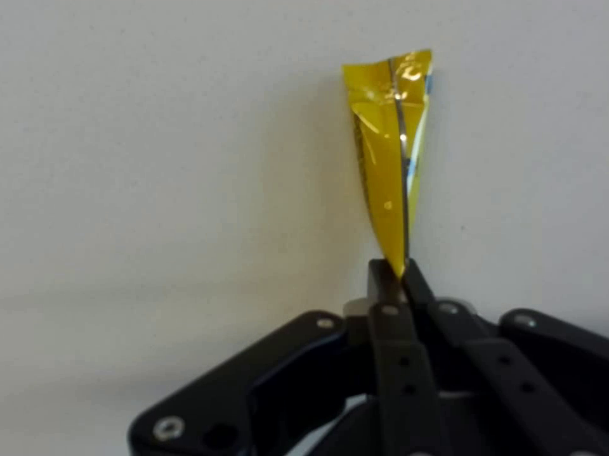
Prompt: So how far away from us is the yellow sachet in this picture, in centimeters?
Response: 14.6 centimeters.

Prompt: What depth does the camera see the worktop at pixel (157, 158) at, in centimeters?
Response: I'd say 16.2 centimeters.

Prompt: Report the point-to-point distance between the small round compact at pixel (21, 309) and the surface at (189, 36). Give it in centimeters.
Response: The camera can't see the small round compact from here.

